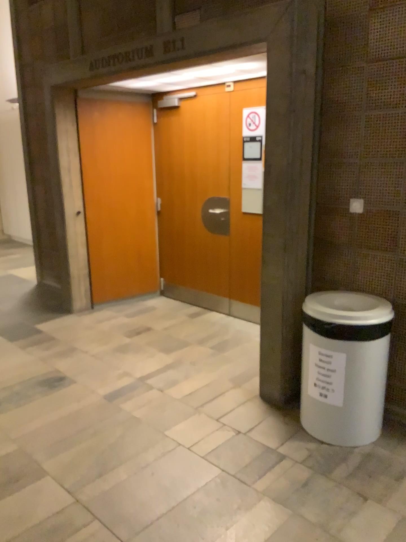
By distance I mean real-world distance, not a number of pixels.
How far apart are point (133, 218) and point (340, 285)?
2.55m

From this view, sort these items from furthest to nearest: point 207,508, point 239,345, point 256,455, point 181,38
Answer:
point 239,345, point 181,38, point 256,455, point 207,508

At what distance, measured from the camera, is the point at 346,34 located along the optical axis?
246 cm

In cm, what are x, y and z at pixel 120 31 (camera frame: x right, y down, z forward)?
(-66, -189, 370)

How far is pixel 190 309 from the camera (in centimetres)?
458

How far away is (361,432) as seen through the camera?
240cm

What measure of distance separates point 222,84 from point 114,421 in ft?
9.37

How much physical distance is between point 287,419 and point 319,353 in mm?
547

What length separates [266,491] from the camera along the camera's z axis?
6.82ft

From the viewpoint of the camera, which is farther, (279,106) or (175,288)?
(175,288)

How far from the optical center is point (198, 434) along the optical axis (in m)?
2.51

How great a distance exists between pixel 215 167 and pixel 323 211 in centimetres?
168

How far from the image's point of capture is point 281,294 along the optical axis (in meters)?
2.70

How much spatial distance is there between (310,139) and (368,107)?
0.34 metres

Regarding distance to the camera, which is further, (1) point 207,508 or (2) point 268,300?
(2) point 268,300

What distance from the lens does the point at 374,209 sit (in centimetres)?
252

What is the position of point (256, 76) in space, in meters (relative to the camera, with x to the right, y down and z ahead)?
(0.42, -1.46, 3.53)

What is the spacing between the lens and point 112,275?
470 cm

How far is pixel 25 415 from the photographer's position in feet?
8.87

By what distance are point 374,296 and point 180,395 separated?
1.34 metres

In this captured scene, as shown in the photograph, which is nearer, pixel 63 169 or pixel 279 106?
pixel 279 106

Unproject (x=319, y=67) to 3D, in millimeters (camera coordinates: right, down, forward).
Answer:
(663, -1114, 2574)

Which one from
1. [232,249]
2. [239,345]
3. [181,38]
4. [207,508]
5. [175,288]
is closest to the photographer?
[207,508]
